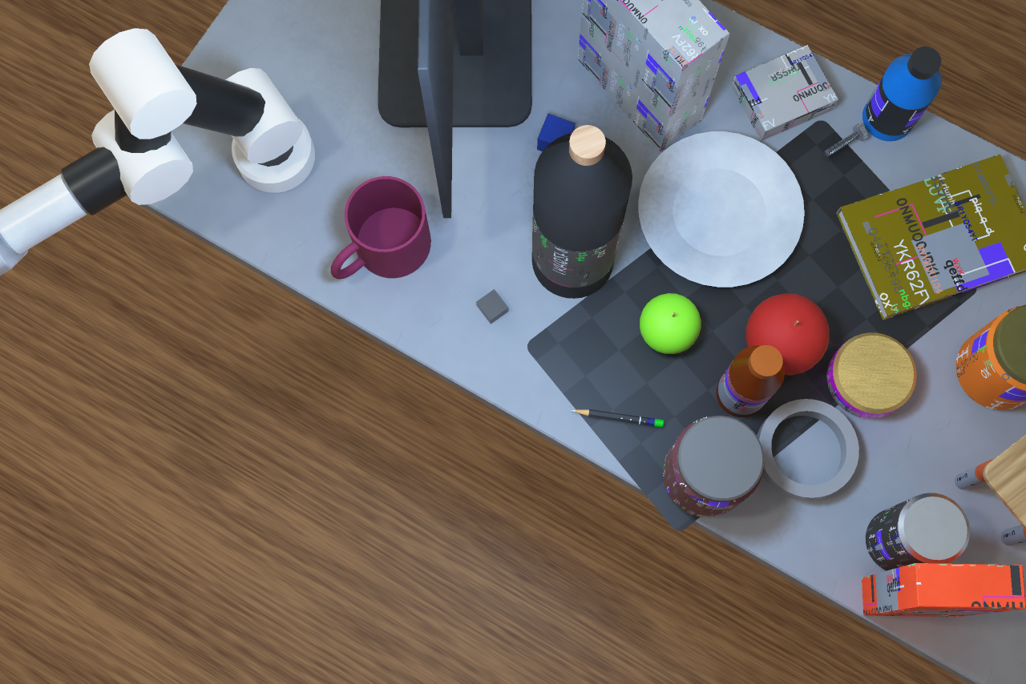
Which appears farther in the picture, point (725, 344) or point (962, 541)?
point (725, 344)

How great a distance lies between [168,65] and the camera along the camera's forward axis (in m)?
1.10

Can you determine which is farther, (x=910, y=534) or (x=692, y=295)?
(x=692, y=295)

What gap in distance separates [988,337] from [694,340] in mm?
284

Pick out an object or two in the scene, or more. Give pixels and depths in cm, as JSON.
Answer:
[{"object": "pencil", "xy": [621, 417], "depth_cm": 130.1}, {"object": "box", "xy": [944, 590], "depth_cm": 108.6}]

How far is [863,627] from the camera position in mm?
2137

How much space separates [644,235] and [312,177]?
366 millimetres

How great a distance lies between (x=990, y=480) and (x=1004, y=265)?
27.1cm

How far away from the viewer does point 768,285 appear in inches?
52.92

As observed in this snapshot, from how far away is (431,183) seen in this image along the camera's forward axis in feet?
4.51

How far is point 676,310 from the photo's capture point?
50.31 inches

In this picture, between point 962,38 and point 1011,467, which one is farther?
point 962,38

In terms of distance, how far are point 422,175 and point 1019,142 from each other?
4.736 feet

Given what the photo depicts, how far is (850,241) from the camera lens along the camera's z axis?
1355mm

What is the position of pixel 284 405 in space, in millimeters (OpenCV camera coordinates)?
(-406, 113, 2240)

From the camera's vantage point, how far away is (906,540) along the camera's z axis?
1155 millimetres

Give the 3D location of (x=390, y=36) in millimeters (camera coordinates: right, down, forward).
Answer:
(-136, -341, 1410)

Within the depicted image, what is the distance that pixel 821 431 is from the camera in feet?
4.28
